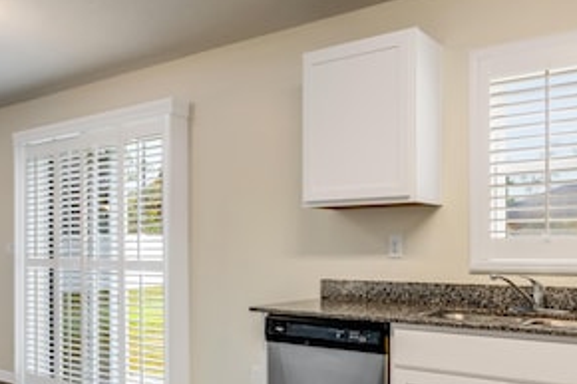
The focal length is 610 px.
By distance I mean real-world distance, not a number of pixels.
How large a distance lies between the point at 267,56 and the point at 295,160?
0.68 meters

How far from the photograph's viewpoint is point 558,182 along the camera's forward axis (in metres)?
2.70

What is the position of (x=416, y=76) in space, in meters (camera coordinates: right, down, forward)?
(0.59, -0.52, 2.84)

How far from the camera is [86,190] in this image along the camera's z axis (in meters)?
4.70

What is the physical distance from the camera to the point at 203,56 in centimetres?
419

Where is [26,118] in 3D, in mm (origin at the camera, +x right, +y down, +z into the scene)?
(-2290, -625, 5458)

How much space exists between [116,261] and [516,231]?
283 centimetres

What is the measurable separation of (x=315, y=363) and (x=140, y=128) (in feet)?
7.74

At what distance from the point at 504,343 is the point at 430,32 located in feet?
5.49

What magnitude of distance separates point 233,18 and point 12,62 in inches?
70.5

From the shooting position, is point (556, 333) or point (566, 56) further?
point (566, 56)

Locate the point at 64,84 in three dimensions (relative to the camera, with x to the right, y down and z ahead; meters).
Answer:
(-1.78, -0.84, 4.98)

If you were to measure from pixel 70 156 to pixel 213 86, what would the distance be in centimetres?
149

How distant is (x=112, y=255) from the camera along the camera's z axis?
4.45 metres

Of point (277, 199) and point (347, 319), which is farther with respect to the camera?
point (277, 199)

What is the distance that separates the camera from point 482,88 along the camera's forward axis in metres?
2.95

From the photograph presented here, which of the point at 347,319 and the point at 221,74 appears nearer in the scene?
the point at 347,319

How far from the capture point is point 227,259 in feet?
13.0

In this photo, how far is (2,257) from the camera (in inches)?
218

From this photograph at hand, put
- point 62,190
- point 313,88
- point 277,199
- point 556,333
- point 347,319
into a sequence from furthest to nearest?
point 62,190
point 277,199
point 313,88
point 347,319
point 556,333

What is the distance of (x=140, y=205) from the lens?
429 centimetres

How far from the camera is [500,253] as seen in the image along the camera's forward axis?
2825 mm

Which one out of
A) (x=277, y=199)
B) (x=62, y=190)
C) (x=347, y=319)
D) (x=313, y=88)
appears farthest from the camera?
(x=62, y=190)
